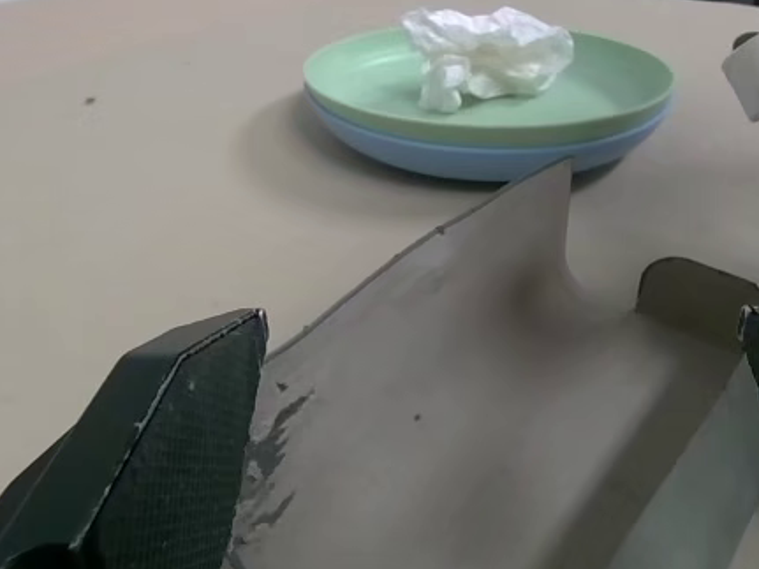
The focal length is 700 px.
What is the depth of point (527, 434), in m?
0.206
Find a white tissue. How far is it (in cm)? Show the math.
Position in the image: (504, 53)
Opposite edges: (424, 63), (569, 34)
Span in the image = √((569 - 424)² + (63 - 34)²) = 148 px
True span ≈ 8.3 cm
Distance from the camera = focal length × true span / span in the image = 700 × 8.3 / 148 = 39.3 cm
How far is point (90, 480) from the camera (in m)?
0.060
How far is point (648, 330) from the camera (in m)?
0.240
